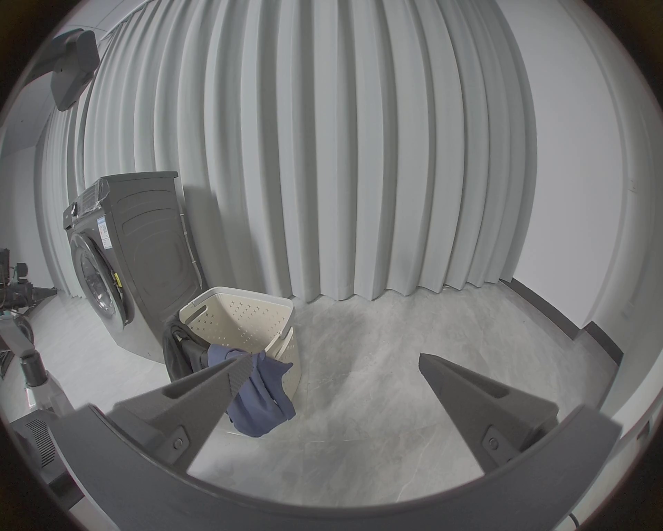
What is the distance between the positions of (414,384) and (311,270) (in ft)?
2.462

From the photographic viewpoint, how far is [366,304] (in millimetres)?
1070

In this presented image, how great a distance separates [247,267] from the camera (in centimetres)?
100.7

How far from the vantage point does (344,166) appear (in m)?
0.791

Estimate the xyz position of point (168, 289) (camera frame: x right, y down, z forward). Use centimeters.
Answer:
(-70.7, 10.5, 61.0)

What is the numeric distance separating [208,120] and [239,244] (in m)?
0.700

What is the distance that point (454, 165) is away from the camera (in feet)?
2.561

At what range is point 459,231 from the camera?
963 mm

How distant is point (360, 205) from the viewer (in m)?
0.910

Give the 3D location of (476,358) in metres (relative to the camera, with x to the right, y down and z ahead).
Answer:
(0.659, 0.424, 0.626)

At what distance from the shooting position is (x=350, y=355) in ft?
2.422

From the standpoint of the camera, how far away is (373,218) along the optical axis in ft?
2.919

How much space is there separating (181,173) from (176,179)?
97mm

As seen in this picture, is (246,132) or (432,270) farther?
(432,270)

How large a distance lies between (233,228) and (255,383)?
811mm

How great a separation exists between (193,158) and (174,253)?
517mm

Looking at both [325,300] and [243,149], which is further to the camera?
[325,300]

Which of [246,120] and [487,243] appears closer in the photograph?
[246,120]

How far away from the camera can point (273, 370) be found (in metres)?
0.354

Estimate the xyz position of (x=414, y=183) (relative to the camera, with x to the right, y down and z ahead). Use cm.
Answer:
(43.0, -42.5, 83.8)

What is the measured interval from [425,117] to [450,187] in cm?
39.5
